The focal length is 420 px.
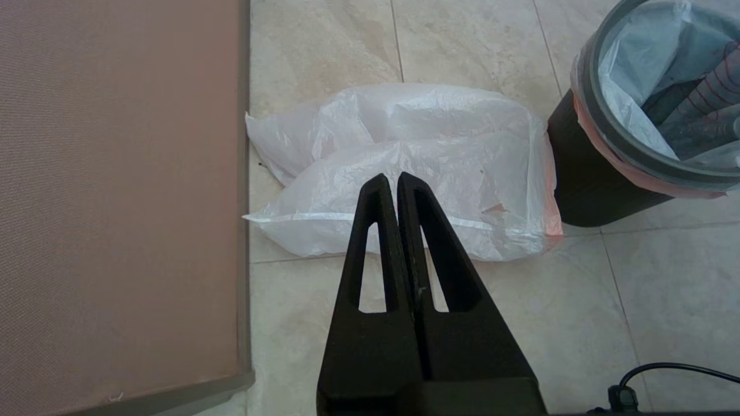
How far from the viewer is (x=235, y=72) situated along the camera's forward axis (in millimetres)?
739

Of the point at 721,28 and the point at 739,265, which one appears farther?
the point at 739,265

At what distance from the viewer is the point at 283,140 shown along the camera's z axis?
0.69m

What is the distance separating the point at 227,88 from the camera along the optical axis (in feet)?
2.27

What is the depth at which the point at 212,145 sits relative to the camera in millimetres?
598

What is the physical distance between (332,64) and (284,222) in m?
0.41

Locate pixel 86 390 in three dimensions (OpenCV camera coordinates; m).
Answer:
(-0.223, 0.143, 0.321)

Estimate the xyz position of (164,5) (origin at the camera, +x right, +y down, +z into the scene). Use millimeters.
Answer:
(-265, -260, 526)

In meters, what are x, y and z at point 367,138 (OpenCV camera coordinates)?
(-0.007, -0.114, 0.691)

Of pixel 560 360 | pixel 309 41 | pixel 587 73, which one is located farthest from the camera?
pixel 309 41

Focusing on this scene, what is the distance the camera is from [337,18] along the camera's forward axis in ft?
2.98

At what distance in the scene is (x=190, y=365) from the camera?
0.47 meters

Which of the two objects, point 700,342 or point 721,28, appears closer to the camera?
point 721,28

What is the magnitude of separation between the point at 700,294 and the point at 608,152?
404 mm

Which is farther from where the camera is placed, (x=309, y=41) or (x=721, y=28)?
(x=309, y=41)

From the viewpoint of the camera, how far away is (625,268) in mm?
724

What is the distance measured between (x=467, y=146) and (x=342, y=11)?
0.48 m

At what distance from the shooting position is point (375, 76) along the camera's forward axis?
85.7 centimetres

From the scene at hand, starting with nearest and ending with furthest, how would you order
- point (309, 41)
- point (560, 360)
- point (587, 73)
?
point (587, 73)
point (560, 360)
point (309, 41)

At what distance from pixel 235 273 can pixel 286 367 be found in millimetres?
164

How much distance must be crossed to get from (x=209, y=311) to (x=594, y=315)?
0.60 meters

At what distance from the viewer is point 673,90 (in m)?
0.62

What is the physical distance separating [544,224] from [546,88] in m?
0.41
